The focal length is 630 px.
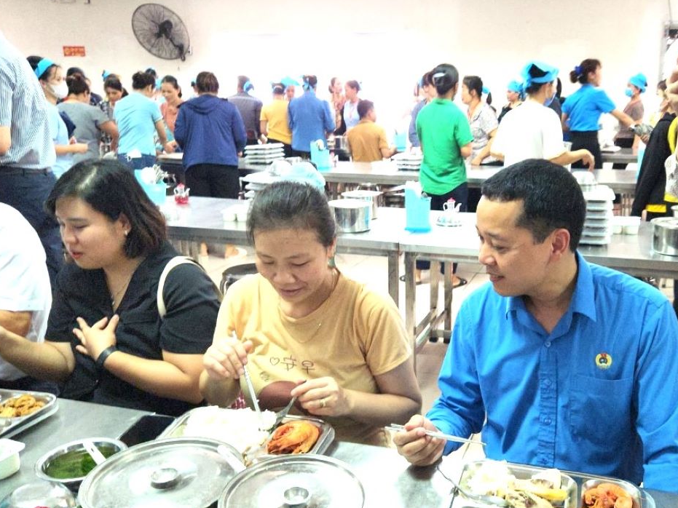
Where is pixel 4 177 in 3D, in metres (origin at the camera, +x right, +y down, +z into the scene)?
(-1.70, -0.39, 3.15)

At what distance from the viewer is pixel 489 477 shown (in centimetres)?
114

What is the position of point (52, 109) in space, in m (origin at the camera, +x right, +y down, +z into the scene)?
(-1.99, -1.00, 4.32)

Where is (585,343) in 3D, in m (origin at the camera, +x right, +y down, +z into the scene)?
(0.55, 0.20, 1.42)

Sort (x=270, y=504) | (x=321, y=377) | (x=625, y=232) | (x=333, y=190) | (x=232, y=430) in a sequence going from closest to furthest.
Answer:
(x=270, y=504), (x=232, y=430), (x=321, y=377), (x=625, y=232), (x=333, y=190)

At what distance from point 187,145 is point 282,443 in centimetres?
475

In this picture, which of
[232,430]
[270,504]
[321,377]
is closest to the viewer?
[270,504]

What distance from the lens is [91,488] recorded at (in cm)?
102

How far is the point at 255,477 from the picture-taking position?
1.06m

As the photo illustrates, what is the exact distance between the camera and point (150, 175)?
3.83 m

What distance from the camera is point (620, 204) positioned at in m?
5.45

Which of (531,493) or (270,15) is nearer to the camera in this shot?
(531,493)

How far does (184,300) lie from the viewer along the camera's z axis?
177 centimetres

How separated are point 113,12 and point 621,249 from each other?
414 inches

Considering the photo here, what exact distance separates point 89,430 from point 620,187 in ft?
13.7

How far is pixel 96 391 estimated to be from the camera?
183 centimetres

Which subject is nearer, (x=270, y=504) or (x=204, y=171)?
(x=270, y=504)

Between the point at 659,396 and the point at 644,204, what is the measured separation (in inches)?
110

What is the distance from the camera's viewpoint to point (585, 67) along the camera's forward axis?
617 cm

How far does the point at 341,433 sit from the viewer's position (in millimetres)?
1609

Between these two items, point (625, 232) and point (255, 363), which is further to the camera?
point (625, 232)

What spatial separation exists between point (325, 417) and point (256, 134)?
6600 mm

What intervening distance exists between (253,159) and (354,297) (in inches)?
176
